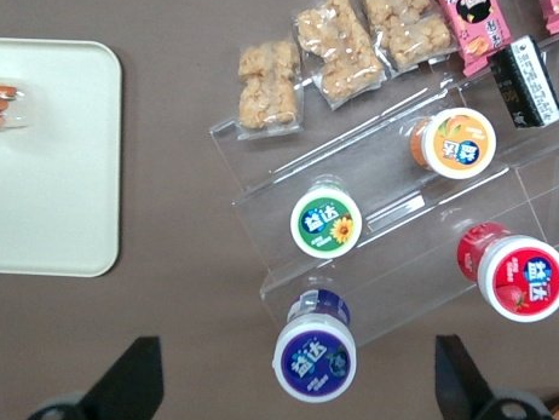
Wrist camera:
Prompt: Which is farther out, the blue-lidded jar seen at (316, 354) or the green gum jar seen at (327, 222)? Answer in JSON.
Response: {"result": "green gum jar"}

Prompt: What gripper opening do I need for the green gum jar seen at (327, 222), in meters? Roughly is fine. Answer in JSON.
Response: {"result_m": 0.06}

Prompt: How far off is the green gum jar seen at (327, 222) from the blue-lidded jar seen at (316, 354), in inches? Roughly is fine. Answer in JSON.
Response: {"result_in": 4}

